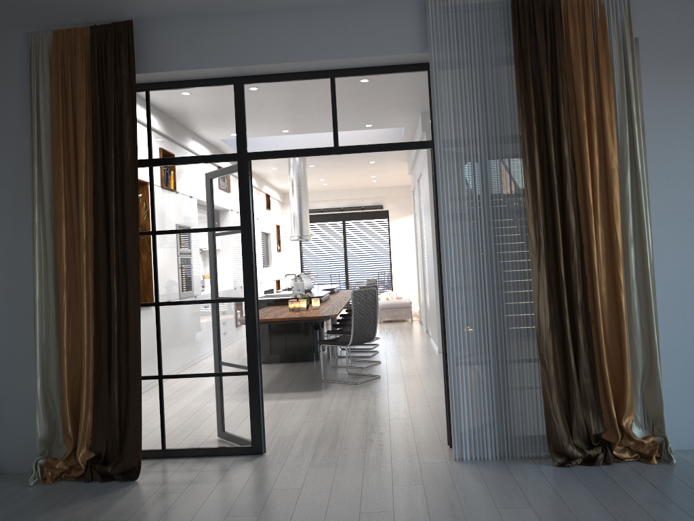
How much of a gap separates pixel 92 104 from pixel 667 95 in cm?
385

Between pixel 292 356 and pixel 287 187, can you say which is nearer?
pixel 292 356

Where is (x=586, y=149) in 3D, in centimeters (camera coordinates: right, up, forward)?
(153, 61, 384)

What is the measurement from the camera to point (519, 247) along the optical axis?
13.0 ft

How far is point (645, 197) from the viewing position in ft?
12.7

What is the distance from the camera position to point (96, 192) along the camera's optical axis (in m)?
4.06

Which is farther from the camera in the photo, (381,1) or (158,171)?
(158,171)

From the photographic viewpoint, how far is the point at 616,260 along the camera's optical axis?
380 centimetres

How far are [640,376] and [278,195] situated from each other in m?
13.0

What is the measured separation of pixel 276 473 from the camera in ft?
12.6

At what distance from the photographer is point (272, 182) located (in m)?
14.6

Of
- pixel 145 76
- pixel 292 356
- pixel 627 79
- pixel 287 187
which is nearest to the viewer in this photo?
pixel 627 79

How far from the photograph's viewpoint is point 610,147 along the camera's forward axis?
3853 millimetres

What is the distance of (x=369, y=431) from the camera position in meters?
4.67

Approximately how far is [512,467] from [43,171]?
144 inches

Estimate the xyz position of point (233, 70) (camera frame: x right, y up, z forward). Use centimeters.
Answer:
(-79, 121, 420)

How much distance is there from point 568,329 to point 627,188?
99 centimetres

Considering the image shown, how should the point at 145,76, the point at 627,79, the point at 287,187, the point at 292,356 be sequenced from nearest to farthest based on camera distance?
1. the point at 627,79
2. the point at 145,76
3. the point at 292,356
4. the point at 287,187

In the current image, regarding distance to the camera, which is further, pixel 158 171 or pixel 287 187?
pixel 287 187

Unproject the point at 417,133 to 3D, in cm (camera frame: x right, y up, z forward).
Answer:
(50, 78, 425)

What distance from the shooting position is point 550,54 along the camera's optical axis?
12.8 feet

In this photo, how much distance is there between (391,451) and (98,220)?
255 cm

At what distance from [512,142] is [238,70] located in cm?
193
